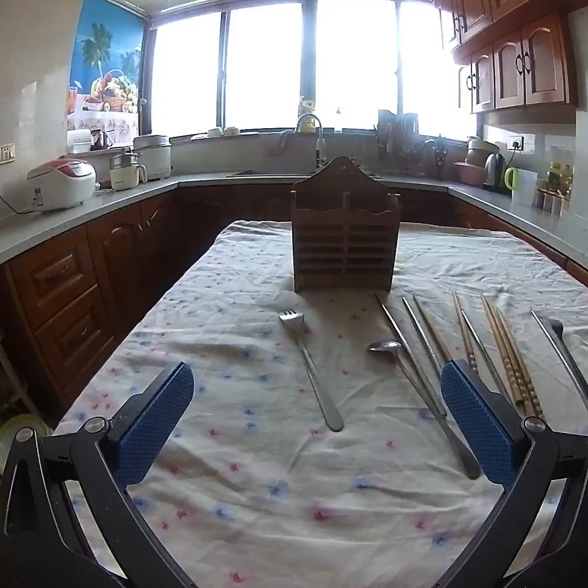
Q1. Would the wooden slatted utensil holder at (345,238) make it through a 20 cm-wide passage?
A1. Yep.

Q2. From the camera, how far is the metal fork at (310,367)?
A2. 27.5 cm or so.

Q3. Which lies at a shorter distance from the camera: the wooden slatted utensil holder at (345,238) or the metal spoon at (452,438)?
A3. The metal spoon, by the look of it.

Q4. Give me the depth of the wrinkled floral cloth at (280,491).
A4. 15.7 cm from the camera.

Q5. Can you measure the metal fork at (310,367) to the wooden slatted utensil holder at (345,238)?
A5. Looks like 18.7 cm.

